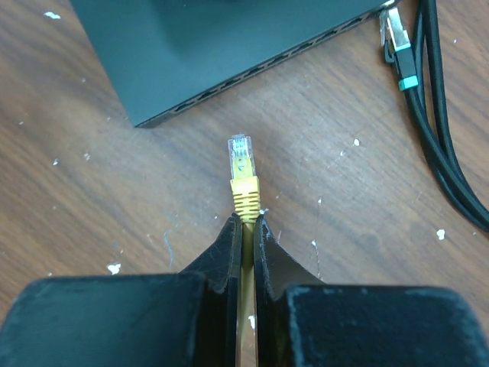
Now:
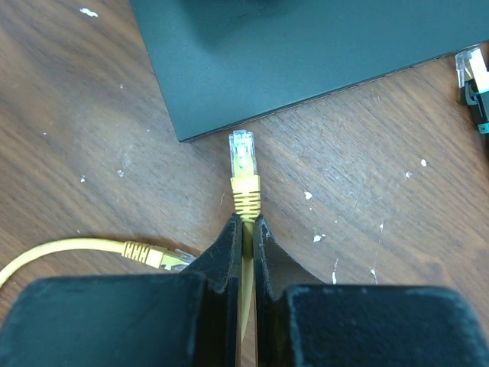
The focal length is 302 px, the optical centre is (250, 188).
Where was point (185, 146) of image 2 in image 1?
[141, 131]
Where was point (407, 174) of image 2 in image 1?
[341, 153]
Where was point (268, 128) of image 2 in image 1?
[212, 114]
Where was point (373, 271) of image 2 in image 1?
[313, 243]
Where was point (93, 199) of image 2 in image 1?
[65, 179]
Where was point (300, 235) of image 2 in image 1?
hidden
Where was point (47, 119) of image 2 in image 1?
[23, 111]
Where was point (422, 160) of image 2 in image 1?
[355, 139]
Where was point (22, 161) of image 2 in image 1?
[4, 148]
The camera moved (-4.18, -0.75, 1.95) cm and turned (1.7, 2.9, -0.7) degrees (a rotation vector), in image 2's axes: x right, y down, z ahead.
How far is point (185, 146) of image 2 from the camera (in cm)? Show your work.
Same point in image 1: (141, 131)
Lens distortion: small
Corrected for the turn = (141, 131) rotated by (-1.7, -2.9, 0.7) degrees = (125, 138)
Disparity in x = 125 - 185 = -60 px
Pixels from centre = 125 - 250 = -125 px
Depth = (focal length · move right - pixels from centre · move ahead) / disparity = (302 · (-4.18) - (-125) · 1.95) / (-60) = (-1262.36 - (-243.75)) / (-60) = -1018.61 / (-60) = 17.0 cm
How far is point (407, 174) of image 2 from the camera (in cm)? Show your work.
Same point in image 1: (341, 153)
Lens distortion: small
Corrected for the turn = (341, 153) rotated by (-1.7, -2.9, 0.7) degrees = (325, 163)
Disparity in x = 325 - 407 = -82 px
Pixels from centre = 325 - 250 = 75 px
Depth = (focal length · move right - pixels from centre · move ahead) / disparity = (302 · (-4.18) - 75 · 1.95) / (-82) = (-1262.36 - 146.25) / (-82) = -1408.61 / (-82) = 17.2 cm
